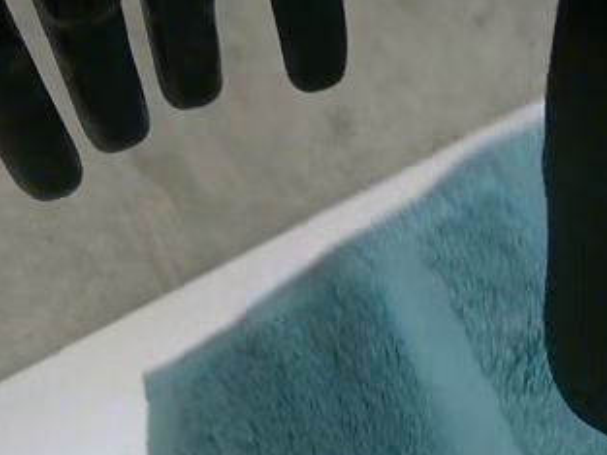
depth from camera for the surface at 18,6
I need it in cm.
60.5 cm

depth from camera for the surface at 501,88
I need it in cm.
83.5 cm

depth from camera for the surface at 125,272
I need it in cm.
65.9 cm

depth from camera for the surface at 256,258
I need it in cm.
68.6 cm

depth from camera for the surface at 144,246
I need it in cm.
66.6 cm

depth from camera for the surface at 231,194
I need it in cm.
70.0 cm

